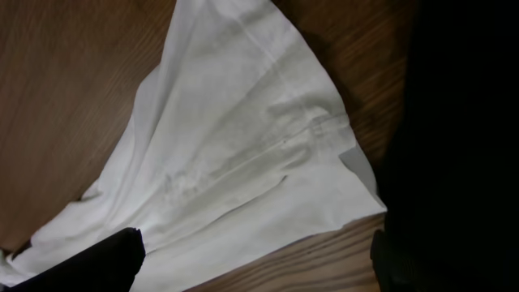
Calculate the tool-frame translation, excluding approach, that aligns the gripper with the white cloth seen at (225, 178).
Move 2.7 cm left and 4.9 cm down.
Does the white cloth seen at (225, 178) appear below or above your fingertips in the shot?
The white cloth seen at (225, 178) appears above the fingertips in the shot.
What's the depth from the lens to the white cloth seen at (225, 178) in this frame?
It's about 22.7 cm away.
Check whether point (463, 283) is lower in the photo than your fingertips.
Yes.
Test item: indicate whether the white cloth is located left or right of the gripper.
Confirmed: left.
